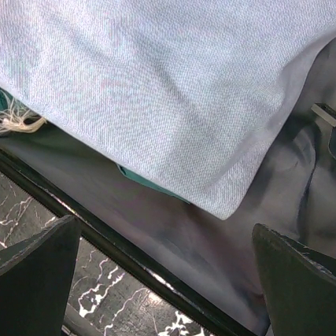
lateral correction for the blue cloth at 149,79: Left
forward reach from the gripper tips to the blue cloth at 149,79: 0.130 m
